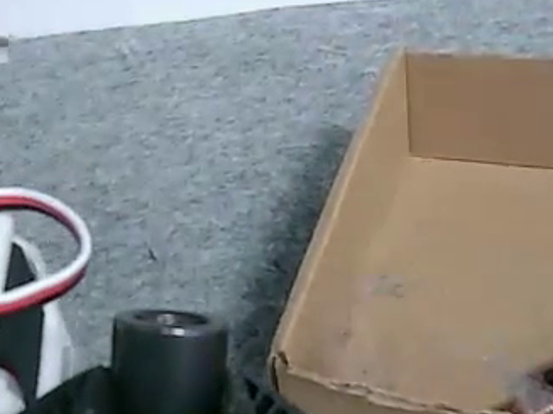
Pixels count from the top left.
depth reading for the black cylindrical sleeve seen at [166, 348] (inches) ... 4.6
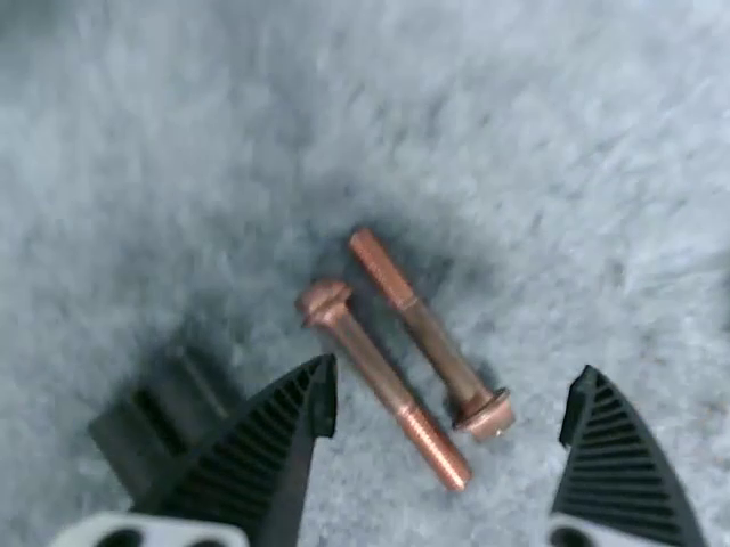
depth reading for the black sleeve seen at [154, 416] (inches) ... 5.7
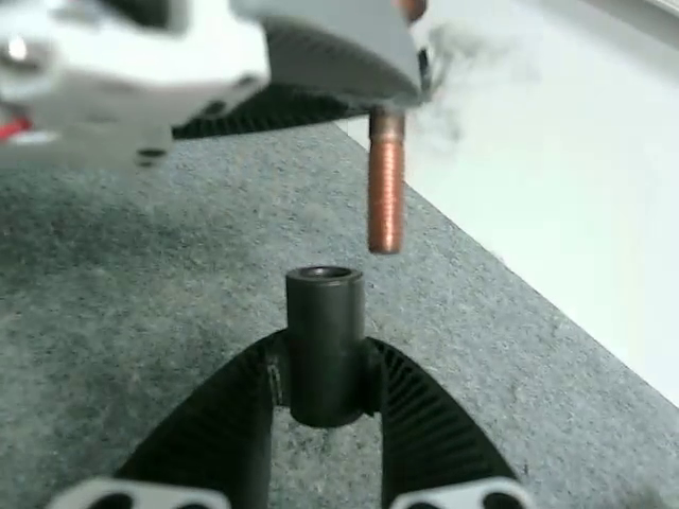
depth reading for the black sleeve seen at [323, 343] (inches) ... 4.3
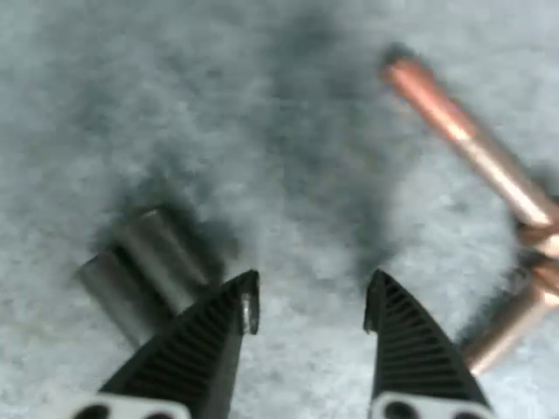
depth reading for the dark metal sleeve seen at [143, 265] (inches) ... 4.6
